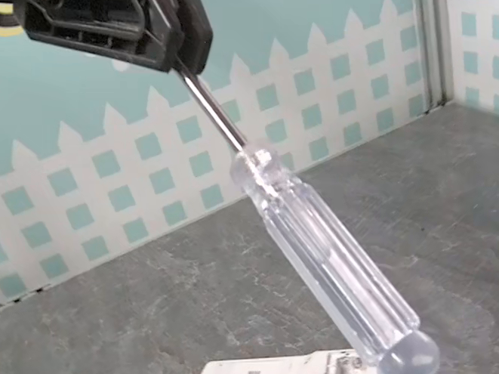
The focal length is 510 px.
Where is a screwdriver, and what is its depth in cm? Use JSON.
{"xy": [355, 293], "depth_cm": 12.5}
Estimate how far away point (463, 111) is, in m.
0.70
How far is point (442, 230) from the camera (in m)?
0.50
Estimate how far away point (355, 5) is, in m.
0.72
